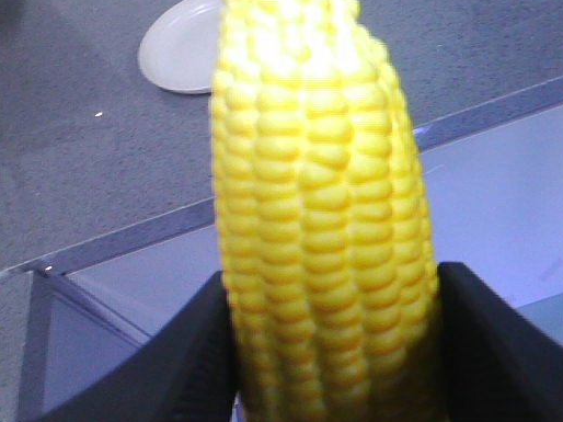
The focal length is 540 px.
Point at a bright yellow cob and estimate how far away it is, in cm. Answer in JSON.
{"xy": [314, 201], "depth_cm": 8.9}
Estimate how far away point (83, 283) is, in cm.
64.4
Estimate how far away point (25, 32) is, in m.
0.85
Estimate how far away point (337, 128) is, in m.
0.09
